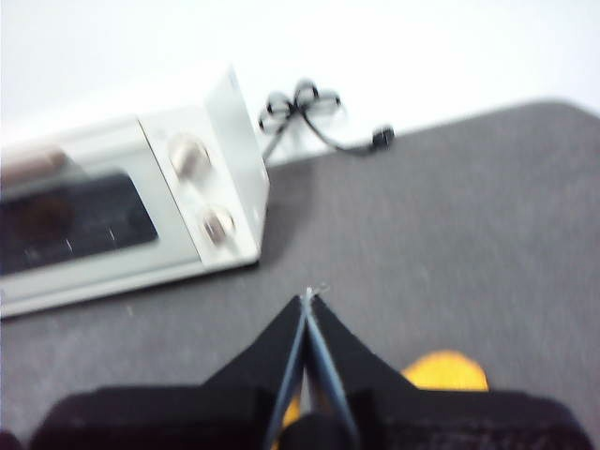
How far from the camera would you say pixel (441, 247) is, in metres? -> 0.459
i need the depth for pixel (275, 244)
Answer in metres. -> 0.541
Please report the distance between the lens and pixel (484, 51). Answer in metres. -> 0.733
